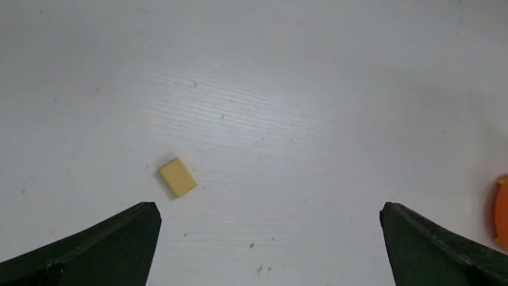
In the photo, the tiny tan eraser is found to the left of the gripper.
